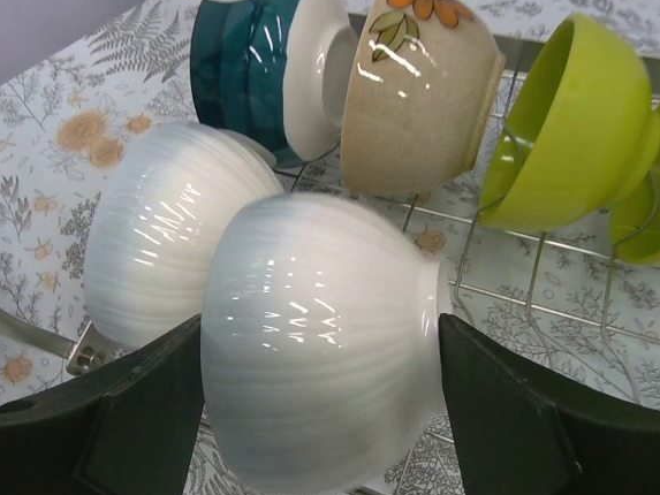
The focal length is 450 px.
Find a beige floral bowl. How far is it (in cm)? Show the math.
Position in the image: (420, 84)
Opposite edges: (349, 82), (489, 113)
Size in the image = √((489 - 349)² + (113 - 82)²) = 143 px
True size ≈ 7.0 cm
Depth = focal length × true size / size in the image = 450 × 7.0 / 143 = 22.0 cm
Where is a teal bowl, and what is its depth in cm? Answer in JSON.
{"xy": [249, 61], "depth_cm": 22.3}
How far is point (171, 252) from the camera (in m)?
0.175
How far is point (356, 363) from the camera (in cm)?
12.6
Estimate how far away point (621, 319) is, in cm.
27.7
